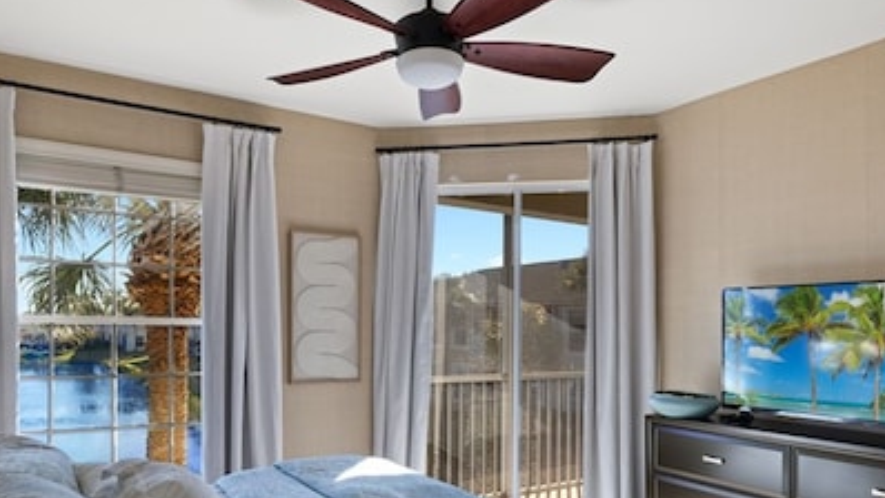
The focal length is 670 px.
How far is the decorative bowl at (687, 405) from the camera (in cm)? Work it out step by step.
Opposite edges: (648, 403), (717, 407)
Actual size ~ 36.4 cm
Size in pixels = sqrt((717 - 648)**2 + (407 - 403)**2) = 69 px
Distance = focal length * actual size / size in pixels = 670 * 36.4 / 69 = 353.4 cm
